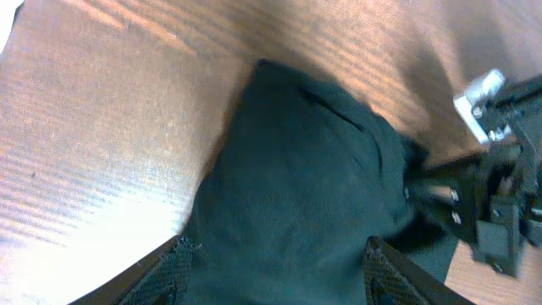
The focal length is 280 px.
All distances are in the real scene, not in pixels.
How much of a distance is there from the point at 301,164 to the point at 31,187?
0.696 feet

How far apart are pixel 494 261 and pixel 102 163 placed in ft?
0.99

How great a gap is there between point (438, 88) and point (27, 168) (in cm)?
39.5

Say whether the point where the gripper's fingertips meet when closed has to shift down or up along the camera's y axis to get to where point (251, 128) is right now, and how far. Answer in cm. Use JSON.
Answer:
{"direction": "up", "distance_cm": 5.5}

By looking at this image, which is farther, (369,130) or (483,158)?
(369,130)

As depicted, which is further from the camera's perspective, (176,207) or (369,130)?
(369,130)

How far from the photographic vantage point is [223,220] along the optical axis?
23.2 centimetres

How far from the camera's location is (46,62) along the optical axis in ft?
0.68

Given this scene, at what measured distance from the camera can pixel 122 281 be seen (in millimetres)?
64

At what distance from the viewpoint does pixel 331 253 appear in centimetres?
25.5

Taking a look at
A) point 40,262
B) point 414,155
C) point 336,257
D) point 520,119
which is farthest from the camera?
point 414,155

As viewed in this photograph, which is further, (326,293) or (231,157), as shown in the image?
(326,293)

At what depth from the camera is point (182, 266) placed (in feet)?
0.31

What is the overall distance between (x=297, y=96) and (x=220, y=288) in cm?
18.2

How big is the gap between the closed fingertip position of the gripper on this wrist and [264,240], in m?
0.15

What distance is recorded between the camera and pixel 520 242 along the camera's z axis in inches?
7.39

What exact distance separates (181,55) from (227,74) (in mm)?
42

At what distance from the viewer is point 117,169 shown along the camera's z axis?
0.720 ft

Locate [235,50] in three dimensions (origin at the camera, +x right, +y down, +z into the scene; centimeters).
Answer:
(-3.4, -9.3, 24.8)

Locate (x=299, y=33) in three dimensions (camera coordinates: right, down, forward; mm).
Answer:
(25, -115, 266)

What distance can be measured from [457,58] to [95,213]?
0.40 m

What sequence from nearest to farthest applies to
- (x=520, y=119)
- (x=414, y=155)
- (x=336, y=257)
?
(x=520, y=119) < (x=336, y=257) < (x=414, y=155)

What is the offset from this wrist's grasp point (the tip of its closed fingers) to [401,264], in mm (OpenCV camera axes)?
(35, -4, -23)

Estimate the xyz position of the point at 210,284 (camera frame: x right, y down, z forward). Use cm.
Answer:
(-5.3, 11.0, 22.9)

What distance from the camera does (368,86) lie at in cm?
28.5

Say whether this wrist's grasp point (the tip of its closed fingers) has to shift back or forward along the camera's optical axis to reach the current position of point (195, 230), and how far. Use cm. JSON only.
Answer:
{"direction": "forward", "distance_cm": 13.3}

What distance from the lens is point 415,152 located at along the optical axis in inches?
11.66
